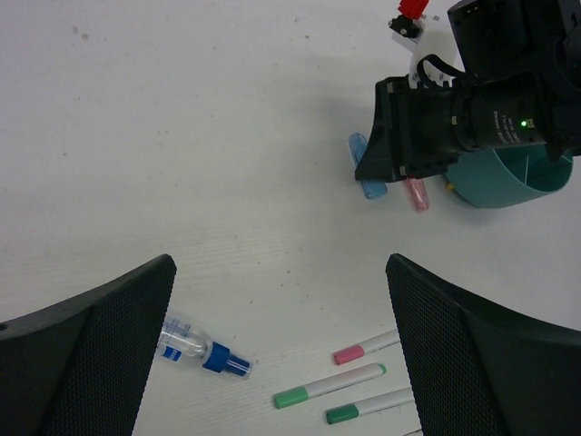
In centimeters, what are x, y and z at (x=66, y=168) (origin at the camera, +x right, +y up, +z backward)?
(-21.0, 4.8, -32.1)

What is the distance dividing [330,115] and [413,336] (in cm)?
37.0

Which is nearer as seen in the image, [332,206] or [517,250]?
[332,206]

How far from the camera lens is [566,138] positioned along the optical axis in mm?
233

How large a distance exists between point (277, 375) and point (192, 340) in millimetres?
92

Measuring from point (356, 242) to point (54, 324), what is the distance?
0.354 meters

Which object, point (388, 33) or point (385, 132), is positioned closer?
point (385, 132)

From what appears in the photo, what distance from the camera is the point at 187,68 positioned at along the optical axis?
390 mm

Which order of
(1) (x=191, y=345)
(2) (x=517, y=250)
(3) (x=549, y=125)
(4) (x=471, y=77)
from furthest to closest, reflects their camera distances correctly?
(2) (x=517, y=250)
(1) (x=191, y=345)
(4) (x=471, y=77)
(3) (x=549, y=125)

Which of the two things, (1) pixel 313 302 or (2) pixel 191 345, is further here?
(1) pixel 313 302

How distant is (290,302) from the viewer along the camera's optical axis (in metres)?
0.362

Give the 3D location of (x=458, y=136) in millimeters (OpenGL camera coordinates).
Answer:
(139, 71, -300)

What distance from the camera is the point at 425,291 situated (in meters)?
0.108

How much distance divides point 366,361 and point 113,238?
28.0 cm

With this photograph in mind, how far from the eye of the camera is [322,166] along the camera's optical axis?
16.53 inches

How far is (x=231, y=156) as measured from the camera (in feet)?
1.252

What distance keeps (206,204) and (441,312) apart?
0.294 metres

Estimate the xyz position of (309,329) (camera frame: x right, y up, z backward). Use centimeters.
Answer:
(1.3, -11.1, -36.2)

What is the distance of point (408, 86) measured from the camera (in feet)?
1.062

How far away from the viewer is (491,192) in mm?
432

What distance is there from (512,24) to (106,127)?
13.69 inches

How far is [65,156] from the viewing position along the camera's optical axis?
0.323m

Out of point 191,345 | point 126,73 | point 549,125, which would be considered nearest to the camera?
point 549,125
